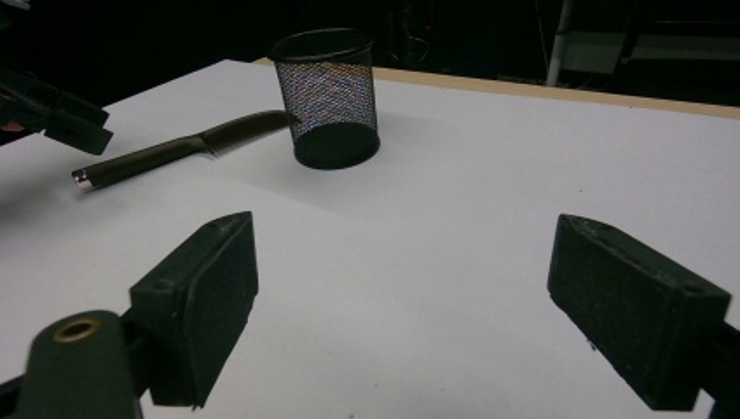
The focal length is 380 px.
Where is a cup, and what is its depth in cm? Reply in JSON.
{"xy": [322, 58], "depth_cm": 27.6}
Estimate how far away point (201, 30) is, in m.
1.380
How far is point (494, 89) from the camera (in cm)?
48.7
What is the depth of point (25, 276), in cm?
26.3
